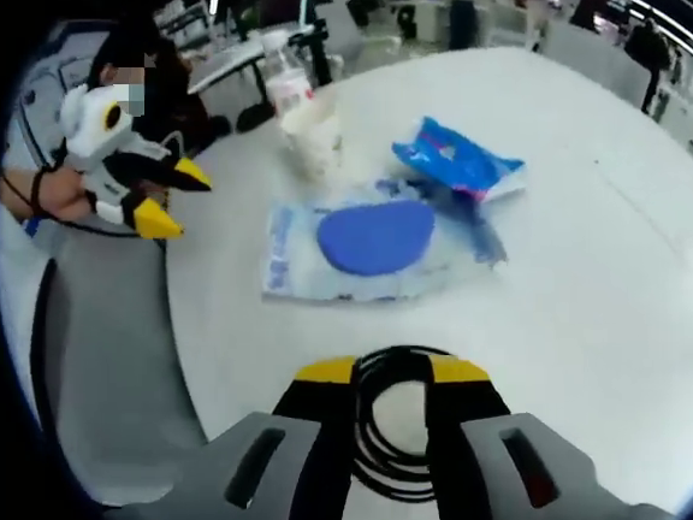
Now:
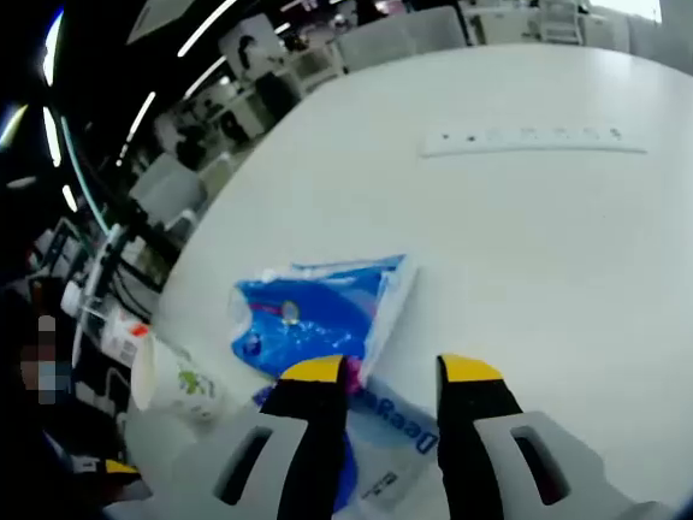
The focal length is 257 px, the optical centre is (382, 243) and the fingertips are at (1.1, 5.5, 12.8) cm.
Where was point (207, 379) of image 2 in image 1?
[343, 155]
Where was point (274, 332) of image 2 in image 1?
[431, 154]
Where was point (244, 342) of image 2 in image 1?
[404, 147]
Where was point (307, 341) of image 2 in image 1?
[451, 168]
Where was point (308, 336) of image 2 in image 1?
[453, 167]
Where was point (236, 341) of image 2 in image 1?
[398, 143]
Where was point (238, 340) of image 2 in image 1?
[400, 143]
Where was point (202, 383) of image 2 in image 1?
[342, 152]
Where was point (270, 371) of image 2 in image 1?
[416, 168]
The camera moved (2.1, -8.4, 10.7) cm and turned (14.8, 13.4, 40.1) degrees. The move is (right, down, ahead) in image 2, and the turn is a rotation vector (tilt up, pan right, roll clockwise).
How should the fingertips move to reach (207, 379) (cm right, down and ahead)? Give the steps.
Same point in image 1: (343, 155)
Lens distortion: too large to triangulate
Depth ~ 17.0 cm
Right of the camera ~ -16.2 cm
Down from the camera ~ 12.6 cm
Offset = (right, down, depth) - fingertips = (-16.2, 12.6, 17.0) - (1.1, 5.5, 12.8) = (-17.3, 7.1, 4.2) cm
Would closing now pinch that exact spot? no
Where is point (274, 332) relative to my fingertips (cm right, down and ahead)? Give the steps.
Same point in image 1: (431, 154)
Lens distortion: too large to triangulate
Depth ~ 16.5 cm
Right of the camera ~ -7.8 cm
Down from the camera ~ 6.5 cm
Offset = (right, down, depth) - fingertips = (-7.8, 6.5, 16.5) - (1.1, 5.5, 12.8) = (-8.9, 1.0, 3.7) cm
Would closing now pinch that exact spot? no
